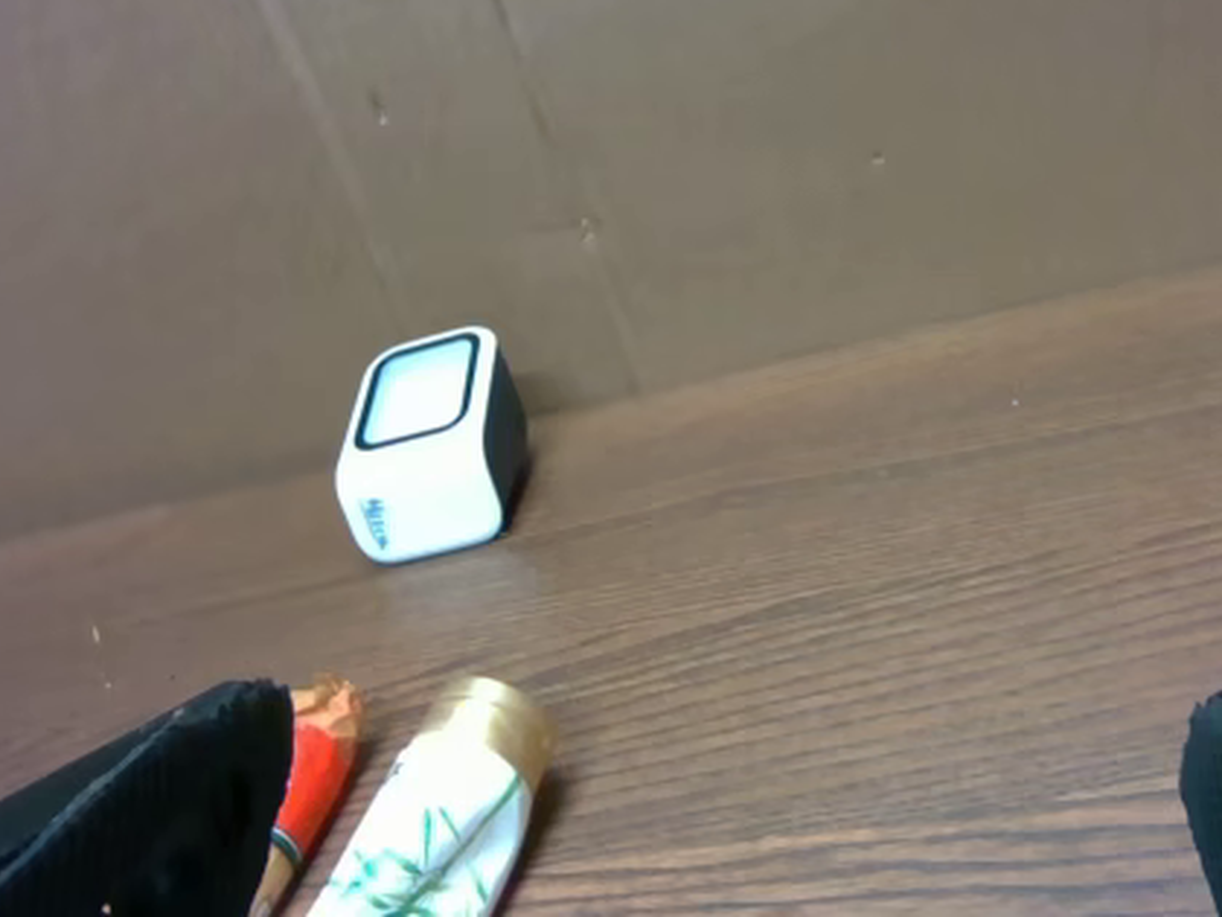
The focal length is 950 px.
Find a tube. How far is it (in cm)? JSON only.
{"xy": [443, 816], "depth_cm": 29.3}
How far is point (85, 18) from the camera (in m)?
0.587
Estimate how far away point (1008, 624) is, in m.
0.362
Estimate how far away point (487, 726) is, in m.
0.324
